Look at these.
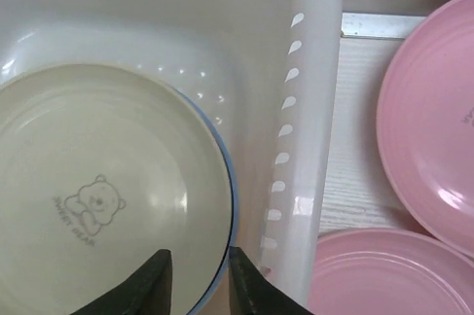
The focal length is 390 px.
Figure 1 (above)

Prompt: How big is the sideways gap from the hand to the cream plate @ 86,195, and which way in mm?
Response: 89 mm to the left

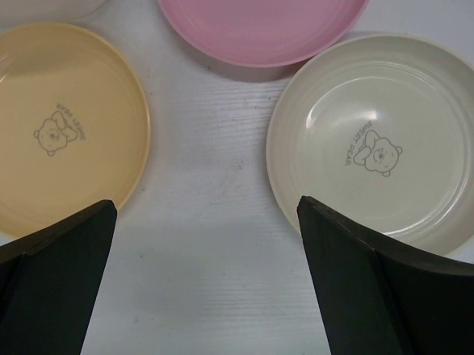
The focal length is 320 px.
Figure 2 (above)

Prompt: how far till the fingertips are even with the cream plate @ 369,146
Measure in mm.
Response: 114 mm

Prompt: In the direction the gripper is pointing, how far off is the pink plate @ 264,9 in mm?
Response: 219 mm

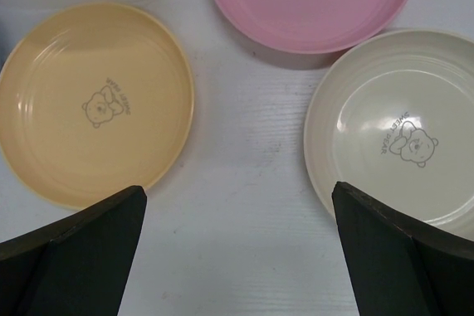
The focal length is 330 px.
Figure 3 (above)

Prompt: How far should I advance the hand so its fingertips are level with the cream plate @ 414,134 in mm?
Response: 121 mm

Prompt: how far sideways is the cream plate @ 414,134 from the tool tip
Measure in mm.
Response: 157 mm to the right

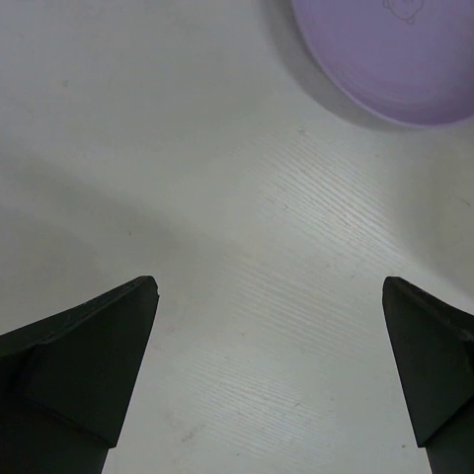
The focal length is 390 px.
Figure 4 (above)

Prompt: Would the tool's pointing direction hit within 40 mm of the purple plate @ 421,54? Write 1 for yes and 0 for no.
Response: 0

